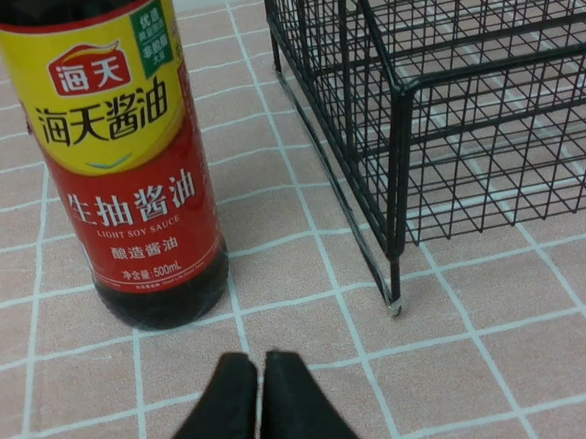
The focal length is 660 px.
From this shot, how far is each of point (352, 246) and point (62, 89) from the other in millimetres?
172

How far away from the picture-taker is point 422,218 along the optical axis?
34.4 cm

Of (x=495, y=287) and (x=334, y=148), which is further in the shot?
(x=334, y=148)

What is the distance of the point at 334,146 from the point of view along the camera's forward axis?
0.38m

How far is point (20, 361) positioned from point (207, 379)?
0.288 ft

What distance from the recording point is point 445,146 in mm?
388

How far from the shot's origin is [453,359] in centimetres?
27.8

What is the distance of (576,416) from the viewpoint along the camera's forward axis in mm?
256

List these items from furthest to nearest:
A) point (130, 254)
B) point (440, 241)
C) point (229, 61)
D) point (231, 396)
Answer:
point (229, 61)
point (440, 241)
point (130, 254)
point (231, 396)

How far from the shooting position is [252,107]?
1.443 feet

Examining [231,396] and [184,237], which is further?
[184,237]

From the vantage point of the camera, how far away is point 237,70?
48.1 centimetres

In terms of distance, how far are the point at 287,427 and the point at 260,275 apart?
0.773ft

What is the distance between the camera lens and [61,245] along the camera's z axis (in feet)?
1.15

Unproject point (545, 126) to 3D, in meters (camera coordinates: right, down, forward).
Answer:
(0.144, -0.053, 0.396)

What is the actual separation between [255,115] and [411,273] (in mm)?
169

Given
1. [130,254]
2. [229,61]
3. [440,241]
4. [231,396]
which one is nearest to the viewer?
[231,396]

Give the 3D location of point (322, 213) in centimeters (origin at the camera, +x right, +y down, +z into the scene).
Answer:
(1.6, -0.3, 35.5)

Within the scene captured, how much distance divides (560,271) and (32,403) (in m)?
0.24

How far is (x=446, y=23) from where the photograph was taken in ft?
1.63

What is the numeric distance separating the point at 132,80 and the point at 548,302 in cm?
20.1

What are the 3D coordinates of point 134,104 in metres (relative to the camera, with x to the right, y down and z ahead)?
(-0.053, -0.038, 0.219)
